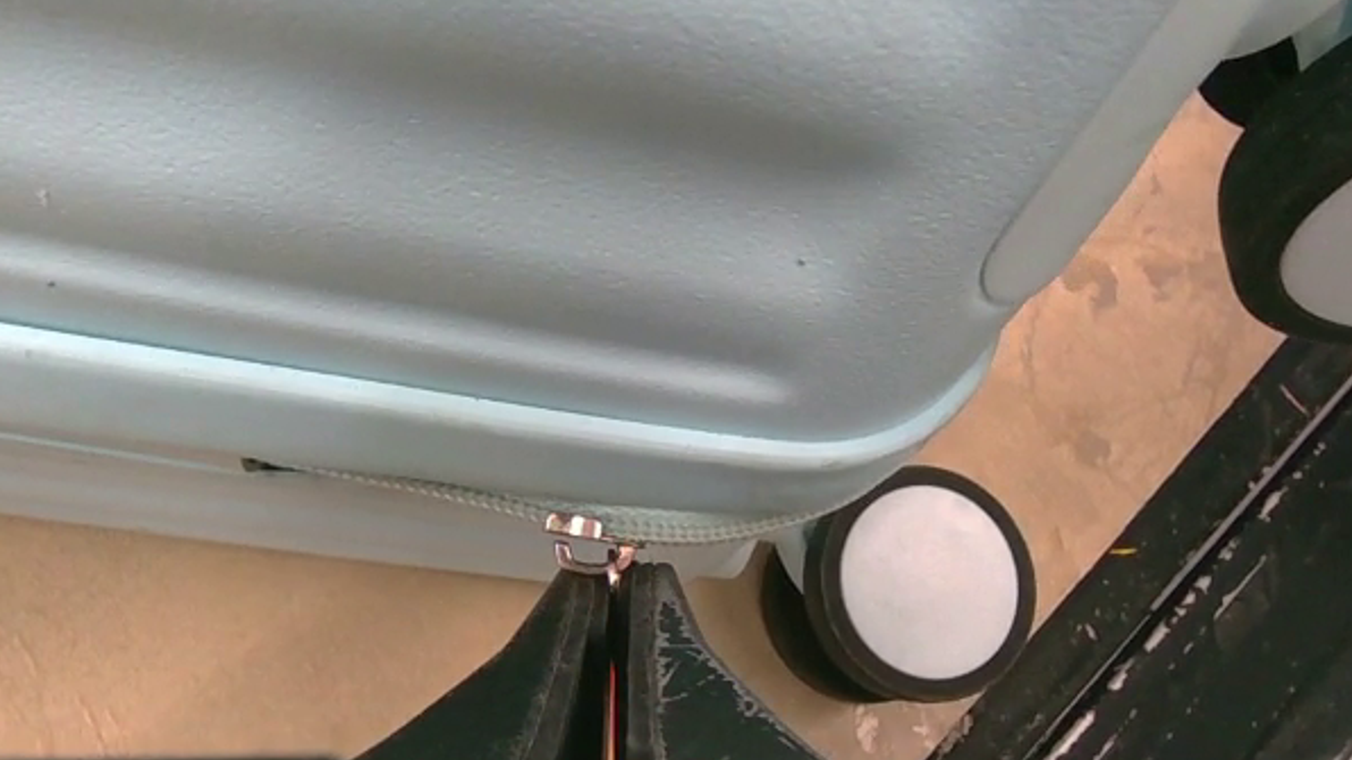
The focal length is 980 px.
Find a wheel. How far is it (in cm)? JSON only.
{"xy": [903, 618], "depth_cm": 22.1}
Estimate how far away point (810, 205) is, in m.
0.090
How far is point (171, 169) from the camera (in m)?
0.089
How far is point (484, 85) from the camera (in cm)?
8.1
